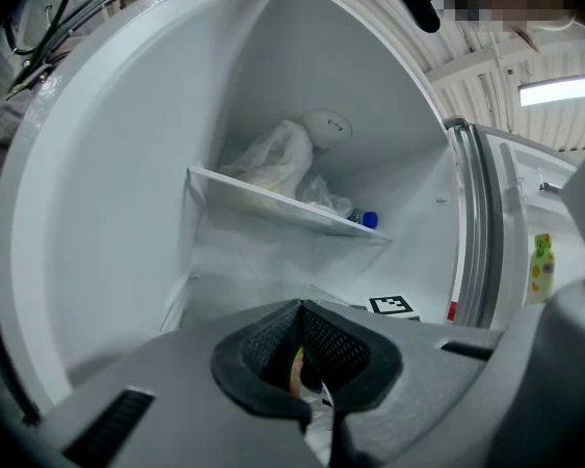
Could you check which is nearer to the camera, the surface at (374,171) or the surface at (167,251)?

surface at (167,251)

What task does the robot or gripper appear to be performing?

Handling items in a refrigerator.

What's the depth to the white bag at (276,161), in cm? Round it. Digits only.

30

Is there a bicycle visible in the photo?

No, there is not.

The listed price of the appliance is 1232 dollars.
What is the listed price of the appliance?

1232 dollars.

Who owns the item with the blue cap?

The photo does not show who owns the item with the blue cap.

